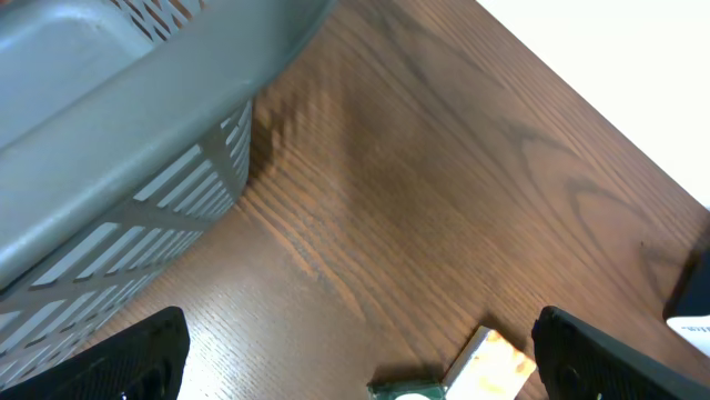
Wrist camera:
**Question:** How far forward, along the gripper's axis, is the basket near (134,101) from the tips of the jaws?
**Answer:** 10 millimetres or so.

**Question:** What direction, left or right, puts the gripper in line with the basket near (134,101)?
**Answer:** Left.

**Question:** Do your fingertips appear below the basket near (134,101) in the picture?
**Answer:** Yes.

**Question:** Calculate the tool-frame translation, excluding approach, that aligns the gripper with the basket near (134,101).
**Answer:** Move 49 millimetres to the left and 57 millimetres up.

